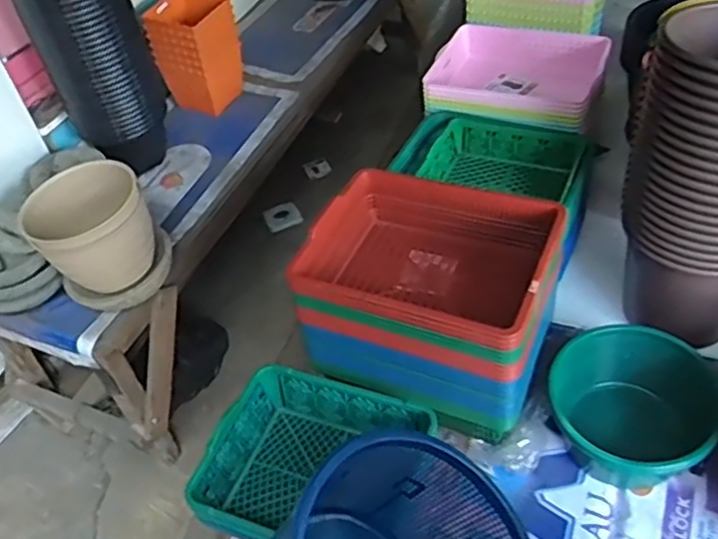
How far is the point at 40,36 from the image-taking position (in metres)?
1.445

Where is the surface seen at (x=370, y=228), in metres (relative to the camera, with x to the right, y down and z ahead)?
(0.022, -0.078, 1.281)

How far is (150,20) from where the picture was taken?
67.64 inches

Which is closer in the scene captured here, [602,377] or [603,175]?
[602,377]

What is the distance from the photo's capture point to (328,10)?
2.300 m

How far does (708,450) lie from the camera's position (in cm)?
100.1

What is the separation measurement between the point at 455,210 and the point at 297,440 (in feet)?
1.595

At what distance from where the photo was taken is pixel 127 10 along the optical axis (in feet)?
4.950

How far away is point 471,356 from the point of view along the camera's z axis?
39.44 inches

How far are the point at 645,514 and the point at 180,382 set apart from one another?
1.220 metres

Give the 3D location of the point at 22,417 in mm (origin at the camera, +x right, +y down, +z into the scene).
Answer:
(-874, 385, 1774)

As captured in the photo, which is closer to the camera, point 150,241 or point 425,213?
point 425,213

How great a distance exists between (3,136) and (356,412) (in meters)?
1.074

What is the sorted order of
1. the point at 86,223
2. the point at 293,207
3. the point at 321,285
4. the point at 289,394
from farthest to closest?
the point at 293,207
the point at 86,223
the point at 289,394
the point at 321,285

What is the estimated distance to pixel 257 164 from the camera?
1783mm

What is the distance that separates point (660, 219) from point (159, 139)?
1187 mm

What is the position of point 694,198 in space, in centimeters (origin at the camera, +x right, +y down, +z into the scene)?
(51.6, -11.0, 105.0)

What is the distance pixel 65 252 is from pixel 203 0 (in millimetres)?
801

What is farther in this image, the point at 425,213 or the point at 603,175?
the point at 603,175

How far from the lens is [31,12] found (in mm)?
1398

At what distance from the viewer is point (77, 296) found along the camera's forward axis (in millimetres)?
1446

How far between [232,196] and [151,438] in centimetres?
61.8

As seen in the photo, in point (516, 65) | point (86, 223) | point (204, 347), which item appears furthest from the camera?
point (204, 347)
